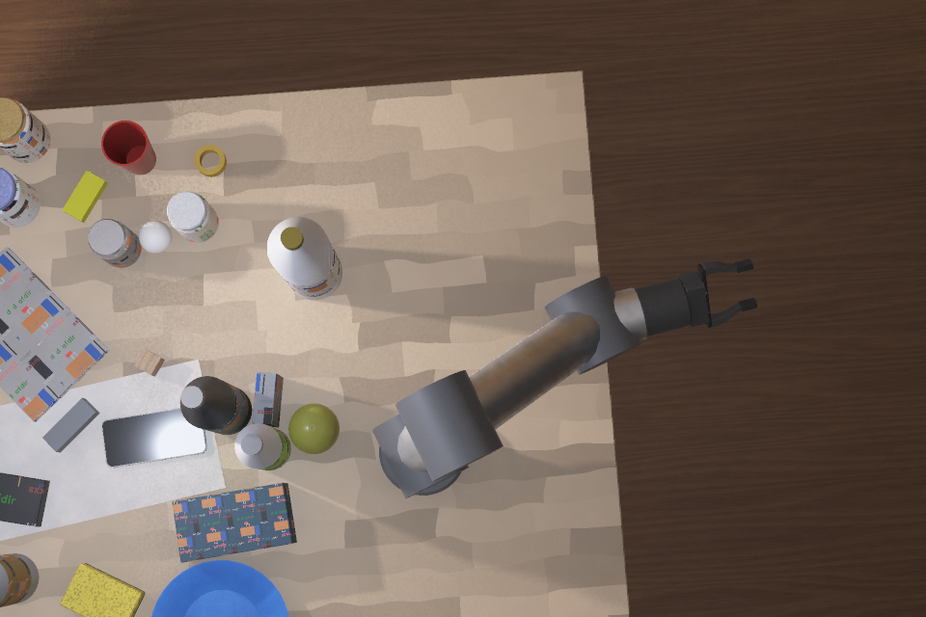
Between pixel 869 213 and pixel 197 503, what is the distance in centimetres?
161.6

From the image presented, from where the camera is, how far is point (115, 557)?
2.25 metres

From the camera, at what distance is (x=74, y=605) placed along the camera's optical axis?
7.274 ft

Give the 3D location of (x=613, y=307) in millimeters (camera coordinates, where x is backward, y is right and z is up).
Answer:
(-2107, 216, 2)

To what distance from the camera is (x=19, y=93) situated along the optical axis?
3.13 meters

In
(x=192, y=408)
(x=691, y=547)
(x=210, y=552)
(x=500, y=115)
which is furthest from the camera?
(x=691, y=547)

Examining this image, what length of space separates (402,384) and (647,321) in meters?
0.41

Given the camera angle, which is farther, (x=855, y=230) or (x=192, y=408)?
(x=855, y=230)

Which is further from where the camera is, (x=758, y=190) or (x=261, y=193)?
(x=758, y=190)

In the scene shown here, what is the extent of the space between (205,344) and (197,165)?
0.928ft

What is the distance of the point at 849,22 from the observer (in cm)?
314.9

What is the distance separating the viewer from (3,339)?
7.490 feet

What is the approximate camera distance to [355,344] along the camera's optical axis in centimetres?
229.6

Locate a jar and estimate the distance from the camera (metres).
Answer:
(114, 243), 2.210 metres

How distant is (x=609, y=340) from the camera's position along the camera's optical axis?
2087 mm

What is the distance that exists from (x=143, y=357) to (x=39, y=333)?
17.2 centimetres

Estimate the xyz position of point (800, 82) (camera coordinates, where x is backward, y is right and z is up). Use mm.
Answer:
(-3132, 718, 482)

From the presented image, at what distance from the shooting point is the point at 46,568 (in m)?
2.25
